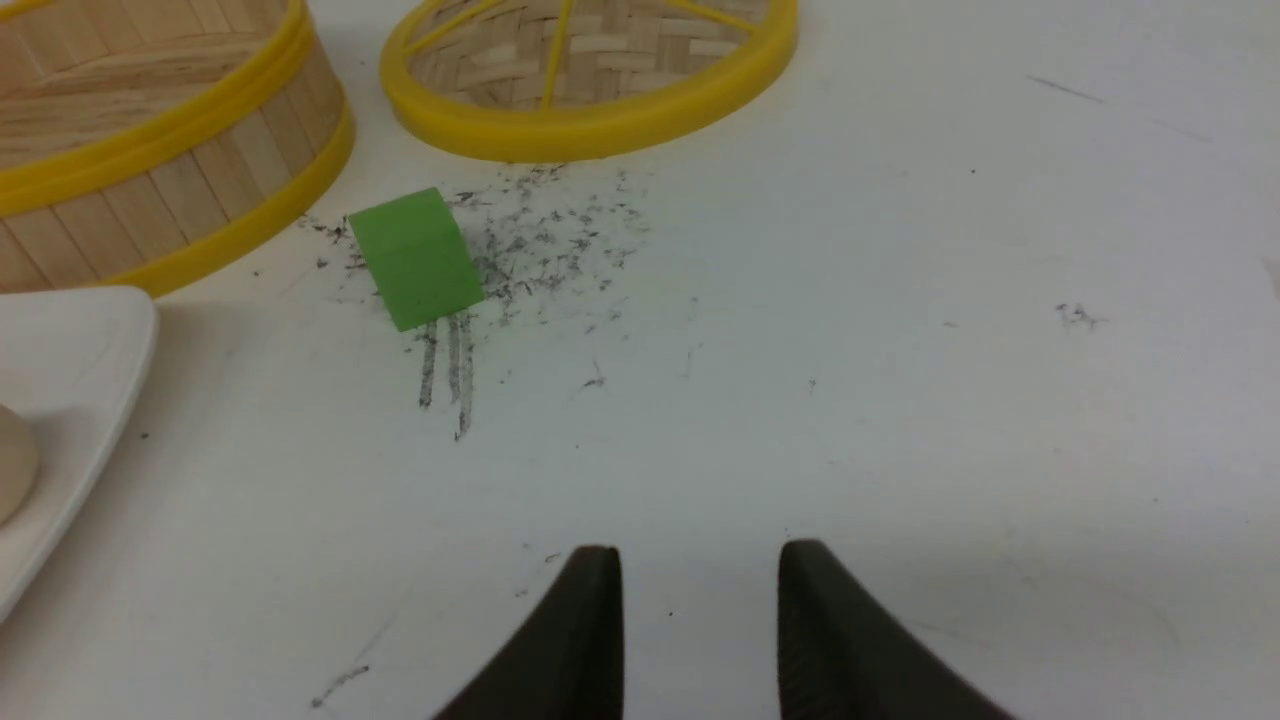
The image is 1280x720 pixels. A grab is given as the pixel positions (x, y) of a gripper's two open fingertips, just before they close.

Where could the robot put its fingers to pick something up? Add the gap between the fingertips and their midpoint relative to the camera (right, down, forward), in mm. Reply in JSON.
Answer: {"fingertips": [[352, 304], [494, 253]], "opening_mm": 57, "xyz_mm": [-90, -38, 348]}

